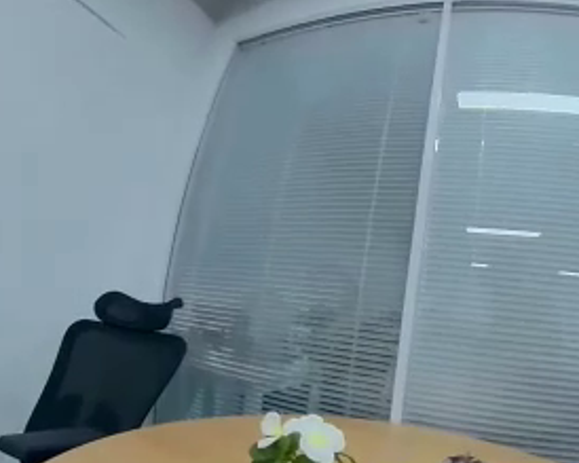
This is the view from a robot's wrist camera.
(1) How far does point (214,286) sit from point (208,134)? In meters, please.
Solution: I get 0.75 m.
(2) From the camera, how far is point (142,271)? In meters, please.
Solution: 1.44 m from the camera.
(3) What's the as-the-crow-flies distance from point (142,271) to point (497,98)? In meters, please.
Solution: Roughly 1.53 m in a straight line.
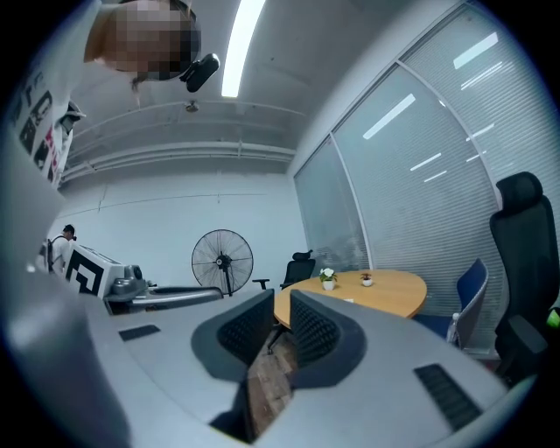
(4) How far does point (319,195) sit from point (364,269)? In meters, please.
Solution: I get 1.09 m.
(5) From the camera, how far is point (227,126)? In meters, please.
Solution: 2.14 m from the camera.
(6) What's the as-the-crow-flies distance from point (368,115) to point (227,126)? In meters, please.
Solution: Roughly 2.45 m in a straight line.
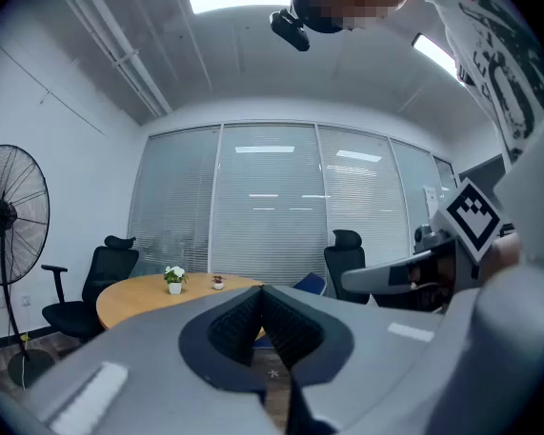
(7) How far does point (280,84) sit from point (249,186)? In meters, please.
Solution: I get 1.68 m.
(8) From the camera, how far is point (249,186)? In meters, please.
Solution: 1.37 m from the camera.
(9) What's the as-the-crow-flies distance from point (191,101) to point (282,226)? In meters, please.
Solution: Roughly 2.11 m in a straight line.
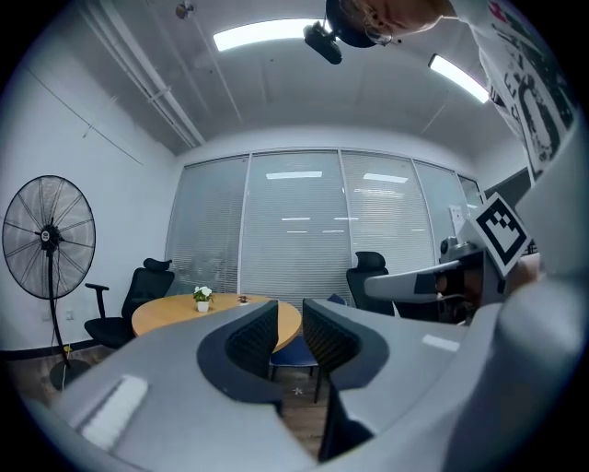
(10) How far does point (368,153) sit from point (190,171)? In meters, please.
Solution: I get 2.44 m.
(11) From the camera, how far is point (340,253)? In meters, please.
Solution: 1.30 m from the camera.
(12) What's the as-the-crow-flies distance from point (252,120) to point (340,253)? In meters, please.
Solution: Roughly 2.26 m in a straight line.
